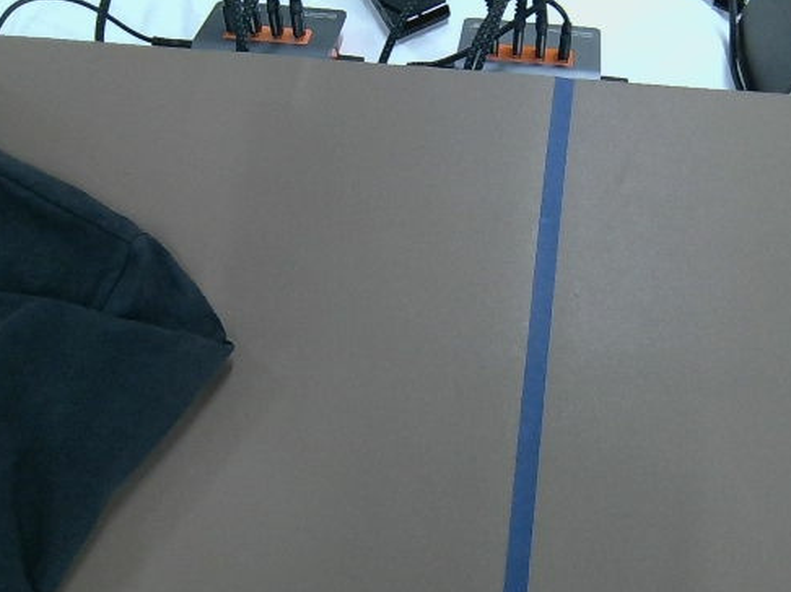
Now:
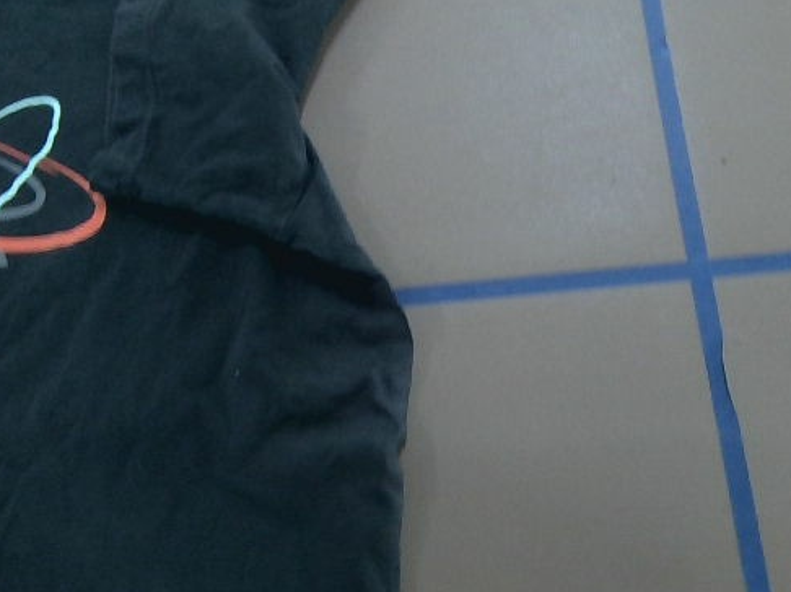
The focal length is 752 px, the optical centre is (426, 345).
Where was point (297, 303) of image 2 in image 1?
out of view
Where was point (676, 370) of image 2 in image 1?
out of view
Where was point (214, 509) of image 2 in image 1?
out of view
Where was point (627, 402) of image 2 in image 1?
out of view
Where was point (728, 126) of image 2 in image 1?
out of view
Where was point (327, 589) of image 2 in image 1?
out of view
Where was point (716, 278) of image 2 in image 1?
out of view
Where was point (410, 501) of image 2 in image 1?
out of view
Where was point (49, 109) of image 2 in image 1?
out of view
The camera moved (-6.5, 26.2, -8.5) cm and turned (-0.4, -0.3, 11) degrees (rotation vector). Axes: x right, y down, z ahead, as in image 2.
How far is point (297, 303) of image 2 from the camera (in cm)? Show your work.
Same point in image 1: out of view, so can't triangulate
Depth ~ 36.3 cm
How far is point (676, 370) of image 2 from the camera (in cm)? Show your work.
Same point in image 1: out of view, so can't triangulate
Depth ~ 34.0 cm
